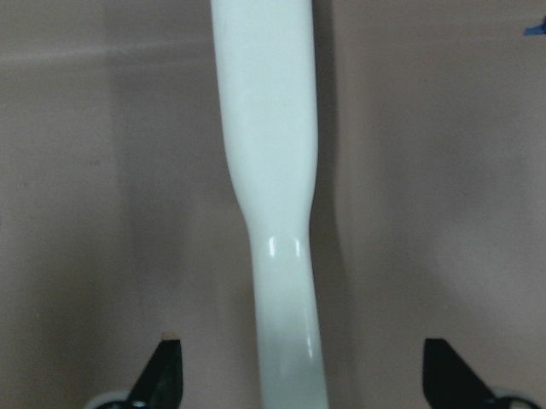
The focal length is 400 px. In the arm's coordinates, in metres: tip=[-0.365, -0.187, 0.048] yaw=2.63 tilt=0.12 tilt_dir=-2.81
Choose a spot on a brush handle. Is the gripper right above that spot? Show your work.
Brush handle: pixel (264, 50)
Spot straight below the gripper: (305, 347)
Error right in the picture ≈ -0.013 m
Error up in the picture ≈ 0.118 m
Picture right, in the arm's axes = (cos(yaw), sin(yaw)) = (cos(2.63), sin(2.63)) = (-0.872, 0.490)
Picture up, in the arm's axes = (-sin(yaw), cos(yaw)) = (-0.490, -0.872)
Move = error right × picture right + error up × picture up = -0.013 × (-0.872, 0.490) + 0.118 × (-0.490, -0.872) = (-0.046, -0.109) m
New position = tip + move = (-0.365, -0.187) + (-0.046, -0.109) = (-0.411, -0.296) m
Distance to move = √((-0.046)² + (-0.109)²) = 0.118 m
Lined up (within 0.02 m)? 0.118 ≥ 0.02, so no
